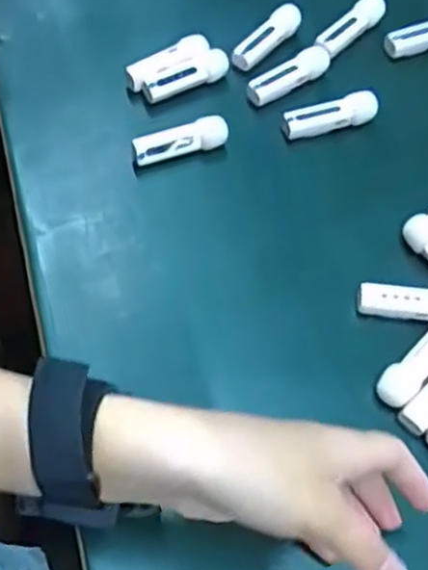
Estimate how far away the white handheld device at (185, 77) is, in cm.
50.4
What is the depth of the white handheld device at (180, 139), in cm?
47.8
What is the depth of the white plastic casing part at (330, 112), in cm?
49.2
